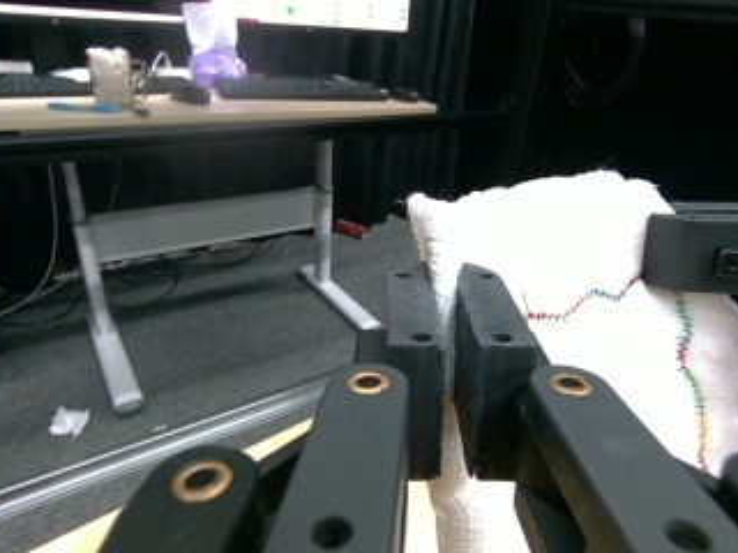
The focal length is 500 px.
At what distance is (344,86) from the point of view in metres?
1.438

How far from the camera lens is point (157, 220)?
1.523 m

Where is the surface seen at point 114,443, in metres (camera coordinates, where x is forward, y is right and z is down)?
(1.210, -0.608, 0.400)

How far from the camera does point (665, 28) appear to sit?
114.0cm

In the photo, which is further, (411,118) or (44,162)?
(411,118)

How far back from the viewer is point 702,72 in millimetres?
1059

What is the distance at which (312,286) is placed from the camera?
6.321 feet

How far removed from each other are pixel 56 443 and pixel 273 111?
93.5cm

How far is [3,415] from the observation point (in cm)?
127.6

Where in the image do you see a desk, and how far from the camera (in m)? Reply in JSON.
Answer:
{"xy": [187, 109], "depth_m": 1.077}

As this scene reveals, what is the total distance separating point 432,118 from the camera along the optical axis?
1.191 metres

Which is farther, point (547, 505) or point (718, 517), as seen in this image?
point (547, 505)

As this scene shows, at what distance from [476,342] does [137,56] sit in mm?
1632

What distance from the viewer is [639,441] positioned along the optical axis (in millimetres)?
56

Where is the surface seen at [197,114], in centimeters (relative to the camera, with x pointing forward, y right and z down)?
(105.6, -35.9, -34.1)

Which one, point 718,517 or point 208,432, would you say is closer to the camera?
point 718,517

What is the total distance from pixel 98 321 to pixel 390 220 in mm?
1493

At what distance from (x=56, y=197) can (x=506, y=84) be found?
147.2 centimetres
